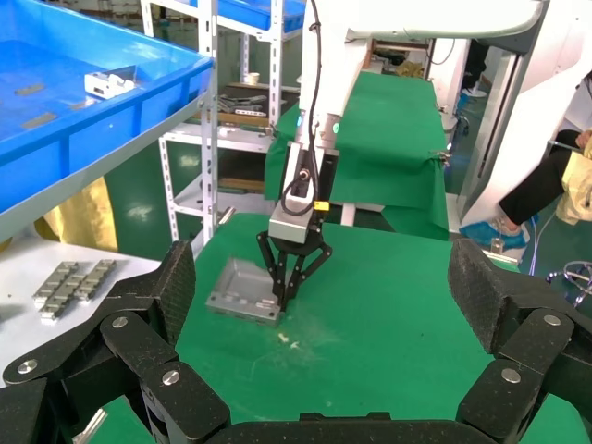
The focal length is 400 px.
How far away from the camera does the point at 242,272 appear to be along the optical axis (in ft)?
2.02

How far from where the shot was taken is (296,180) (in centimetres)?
48.7

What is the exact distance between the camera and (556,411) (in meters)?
0.45

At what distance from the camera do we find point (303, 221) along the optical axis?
1.578ft
